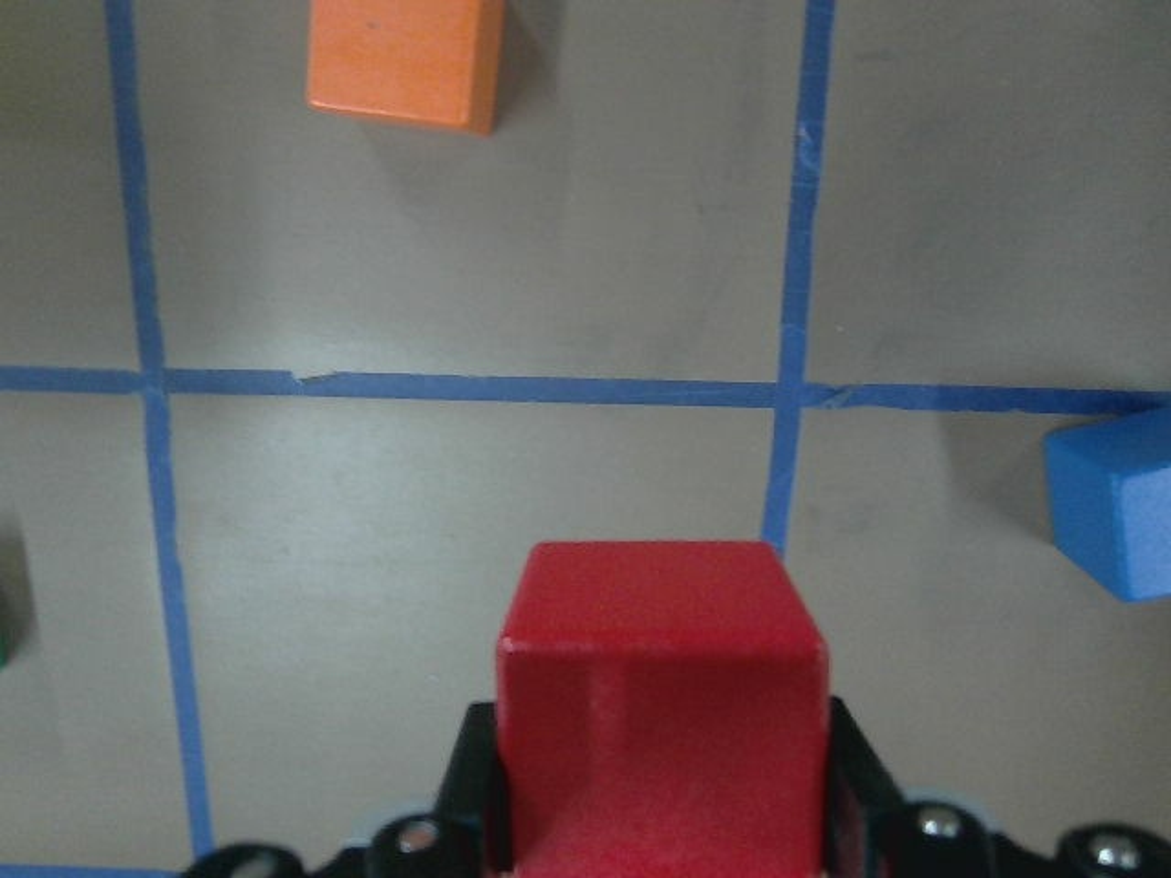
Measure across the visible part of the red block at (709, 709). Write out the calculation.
Actual span ≈ 5.1 cm
Edges: (498, 709), (827, 709)
Apparent span = 827 − 498 = 329 px
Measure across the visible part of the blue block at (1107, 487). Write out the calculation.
Actual span ≈ 6.1 cm
Edges: (1107, 423), (1107, 588)
Apparent span = 588 − 423 = 165 px
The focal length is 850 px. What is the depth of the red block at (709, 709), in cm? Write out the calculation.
Distance from the camera = focal length × actual span / apparent span = 850 × 5.1 / 329 = 13.2 cm
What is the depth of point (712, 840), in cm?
13.5
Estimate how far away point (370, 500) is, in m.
0.343
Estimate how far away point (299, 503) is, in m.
0.344
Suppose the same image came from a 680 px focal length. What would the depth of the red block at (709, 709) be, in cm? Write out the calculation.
Distance from the camera = focal length × actual span / apparent span = 680 × 5.1 / 329 = 10.5 cm
